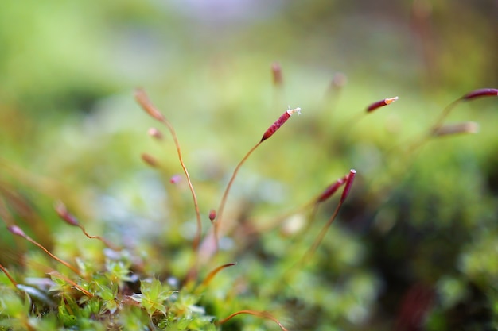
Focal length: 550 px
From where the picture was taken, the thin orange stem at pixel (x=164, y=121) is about 1.7 in away.
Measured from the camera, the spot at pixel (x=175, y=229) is 2.0 in away.
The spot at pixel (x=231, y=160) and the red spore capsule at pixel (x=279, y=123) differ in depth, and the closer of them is the red spore capsule at pixel (x=279, y=123).
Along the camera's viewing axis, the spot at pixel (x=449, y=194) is 2.0 in out.
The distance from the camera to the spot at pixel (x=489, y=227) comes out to 2.0 in.
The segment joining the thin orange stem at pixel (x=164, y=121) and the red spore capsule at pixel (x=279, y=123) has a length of 0.4 in.
